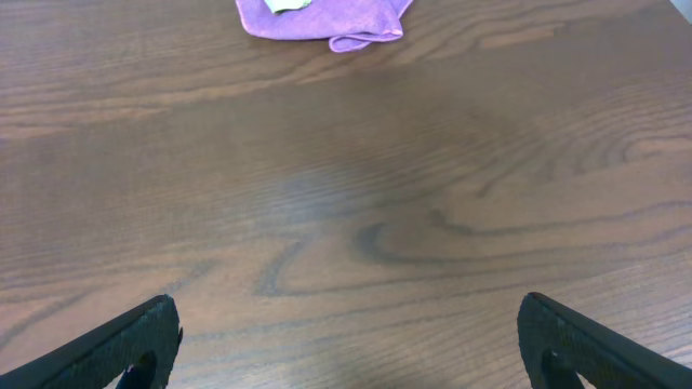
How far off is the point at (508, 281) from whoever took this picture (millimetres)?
Approximately 314 millimetres

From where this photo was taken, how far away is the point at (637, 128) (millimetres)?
Approximately 375 millimetres

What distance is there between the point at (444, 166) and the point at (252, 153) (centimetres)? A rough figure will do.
Approximately 20 centimetres

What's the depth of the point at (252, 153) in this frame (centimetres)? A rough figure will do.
Approximately 36 centimetres

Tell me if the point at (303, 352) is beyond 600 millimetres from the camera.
No

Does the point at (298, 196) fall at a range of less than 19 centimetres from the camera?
No

